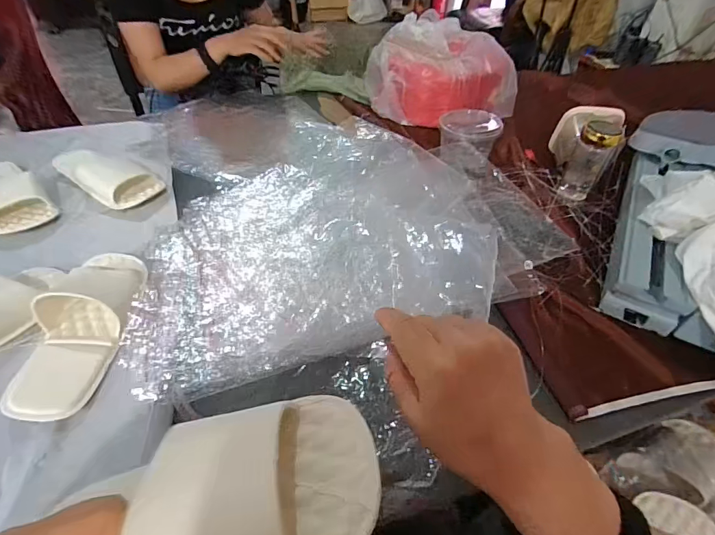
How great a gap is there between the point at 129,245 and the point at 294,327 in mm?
314

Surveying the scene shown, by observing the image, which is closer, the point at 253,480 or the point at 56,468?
the point at 253,480

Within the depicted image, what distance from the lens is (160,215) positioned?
652 millimetres

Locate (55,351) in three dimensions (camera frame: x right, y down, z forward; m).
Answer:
(-0.349, 0.098, 0.444)

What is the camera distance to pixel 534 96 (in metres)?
1.21

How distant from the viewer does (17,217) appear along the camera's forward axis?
0.61 metres

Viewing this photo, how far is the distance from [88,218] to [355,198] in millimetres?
445

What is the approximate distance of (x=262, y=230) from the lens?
58.3 cm

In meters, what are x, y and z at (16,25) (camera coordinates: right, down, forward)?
(-0.921, -0.654, 1.064)

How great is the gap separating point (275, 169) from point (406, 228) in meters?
0.28

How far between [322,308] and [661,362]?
418 mm

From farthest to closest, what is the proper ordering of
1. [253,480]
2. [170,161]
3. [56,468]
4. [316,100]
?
[316,100] > [170,161] > [56,468] > [253,480]

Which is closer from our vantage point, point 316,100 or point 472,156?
point 472,156

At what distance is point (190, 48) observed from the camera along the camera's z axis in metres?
1.10

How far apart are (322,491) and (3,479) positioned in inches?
13.87

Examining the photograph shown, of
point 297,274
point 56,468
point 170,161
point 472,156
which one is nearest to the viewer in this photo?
point 56,468

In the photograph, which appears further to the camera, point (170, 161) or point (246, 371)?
point (170, 161)

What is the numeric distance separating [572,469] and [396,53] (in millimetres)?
886

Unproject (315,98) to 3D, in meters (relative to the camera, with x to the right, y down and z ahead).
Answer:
(-0.113, -0.457, 1.056)

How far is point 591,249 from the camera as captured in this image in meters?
0.59

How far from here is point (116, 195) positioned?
654 millimetres

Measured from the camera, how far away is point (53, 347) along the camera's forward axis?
0.45m

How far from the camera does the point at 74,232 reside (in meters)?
0.61
